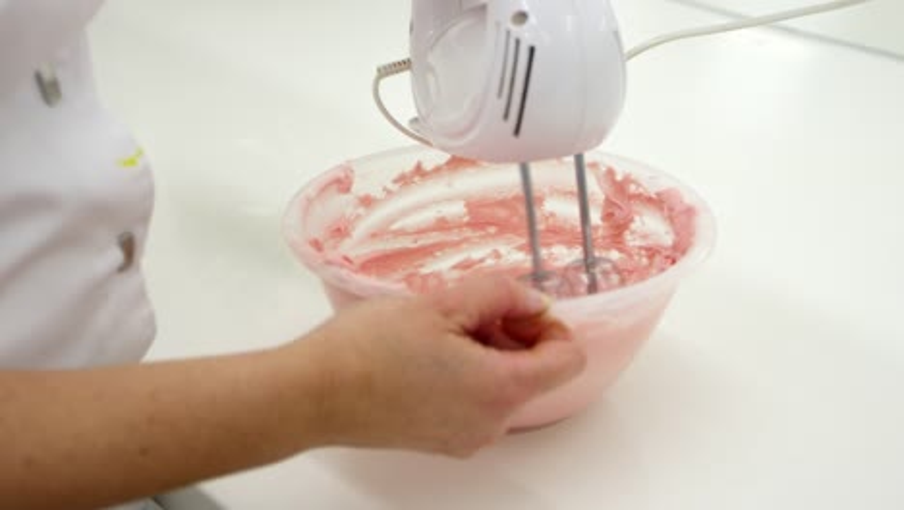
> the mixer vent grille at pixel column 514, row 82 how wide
0.016 m
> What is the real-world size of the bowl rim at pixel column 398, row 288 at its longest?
0.253 m
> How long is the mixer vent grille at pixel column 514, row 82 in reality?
0.051 m
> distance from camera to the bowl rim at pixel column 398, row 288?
0.824 m
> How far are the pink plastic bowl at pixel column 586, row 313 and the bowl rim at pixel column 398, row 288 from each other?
0.106 m
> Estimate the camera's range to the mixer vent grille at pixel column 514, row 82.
0.762 m
